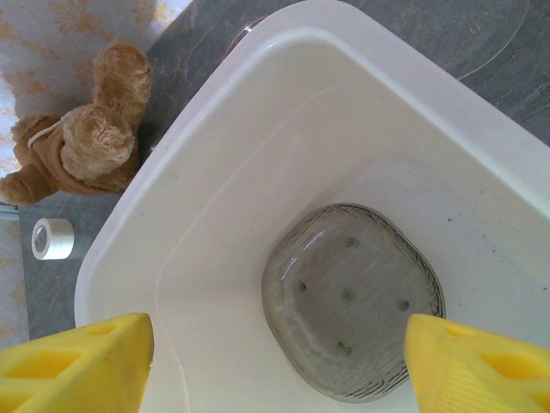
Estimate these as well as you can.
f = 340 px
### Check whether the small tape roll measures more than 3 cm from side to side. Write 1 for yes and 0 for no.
1

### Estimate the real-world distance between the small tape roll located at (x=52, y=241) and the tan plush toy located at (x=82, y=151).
26.7 cm

